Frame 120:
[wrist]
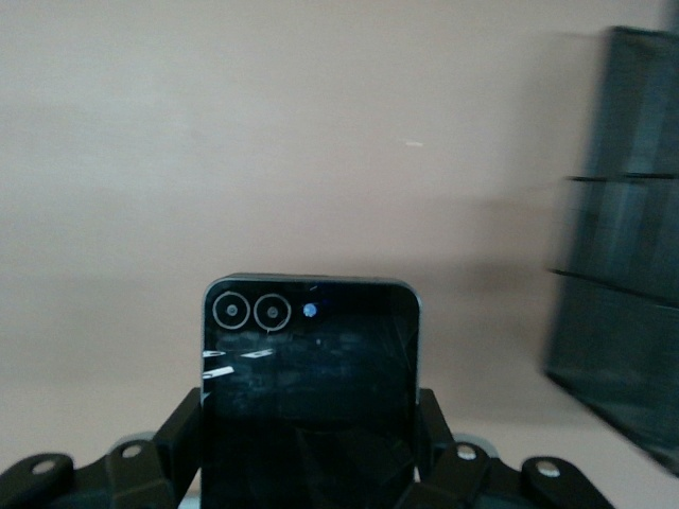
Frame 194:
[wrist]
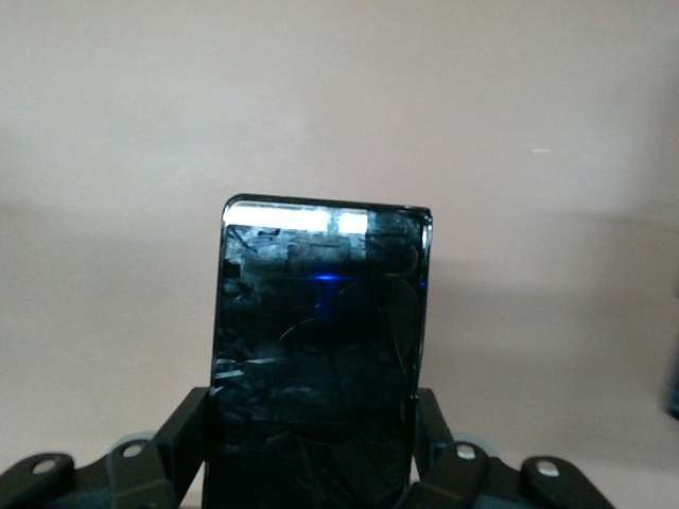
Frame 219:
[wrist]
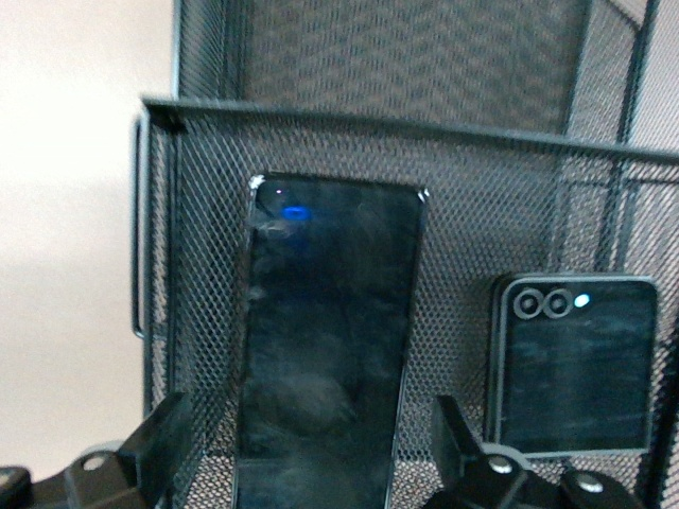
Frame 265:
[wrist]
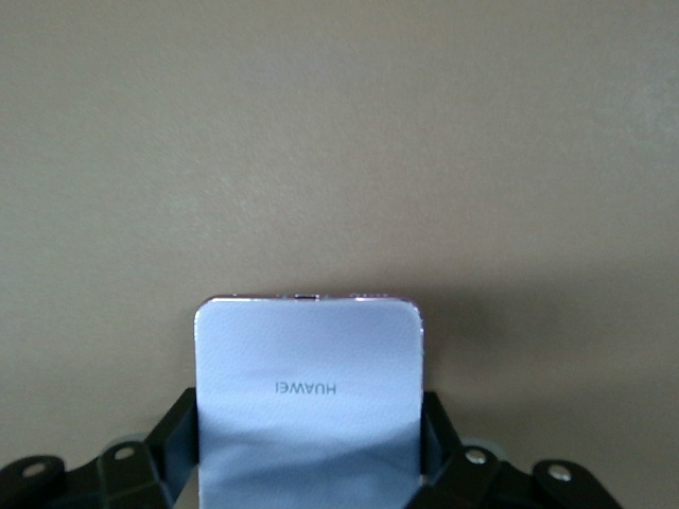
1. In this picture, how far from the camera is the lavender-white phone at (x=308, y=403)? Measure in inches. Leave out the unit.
5.2
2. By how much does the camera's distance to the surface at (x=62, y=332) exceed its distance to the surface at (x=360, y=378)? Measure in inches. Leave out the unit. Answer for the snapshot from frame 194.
7.8
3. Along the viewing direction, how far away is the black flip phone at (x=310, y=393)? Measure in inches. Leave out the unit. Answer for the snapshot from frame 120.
5.7
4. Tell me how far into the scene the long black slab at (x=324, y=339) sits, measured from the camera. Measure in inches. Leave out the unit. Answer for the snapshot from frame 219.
6.8
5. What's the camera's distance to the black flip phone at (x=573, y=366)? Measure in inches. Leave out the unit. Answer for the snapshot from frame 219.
7.0
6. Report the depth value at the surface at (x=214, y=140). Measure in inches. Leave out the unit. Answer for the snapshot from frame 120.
13.7
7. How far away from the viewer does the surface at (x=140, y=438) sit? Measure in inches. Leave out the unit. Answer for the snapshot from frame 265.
6.0
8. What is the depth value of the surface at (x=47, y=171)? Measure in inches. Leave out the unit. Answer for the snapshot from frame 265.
6.1
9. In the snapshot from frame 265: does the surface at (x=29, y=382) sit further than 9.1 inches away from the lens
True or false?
False
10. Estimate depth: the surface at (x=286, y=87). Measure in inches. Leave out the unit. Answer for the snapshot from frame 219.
11.3
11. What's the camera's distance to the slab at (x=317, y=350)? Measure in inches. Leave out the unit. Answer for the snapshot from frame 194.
5.5
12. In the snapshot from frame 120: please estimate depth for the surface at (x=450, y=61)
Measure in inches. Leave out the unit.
14.1
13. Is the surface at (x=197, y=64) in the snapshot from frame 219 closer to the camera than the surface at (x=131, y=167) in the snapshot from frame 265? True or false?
False
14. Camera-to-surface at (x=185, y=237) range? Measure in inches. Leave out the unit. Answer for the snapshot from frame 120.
14.0
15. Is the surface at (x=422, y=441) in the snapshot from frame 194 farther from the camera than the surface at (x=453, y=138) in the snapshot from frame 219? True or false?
False
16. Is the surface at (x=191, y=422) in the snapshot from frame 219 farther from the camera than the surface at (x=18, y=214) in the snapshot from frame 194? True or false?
False
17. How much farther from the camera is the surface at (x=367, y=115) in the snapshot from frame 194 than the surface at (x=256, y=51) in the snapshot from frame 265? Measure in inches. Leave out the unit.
7.0
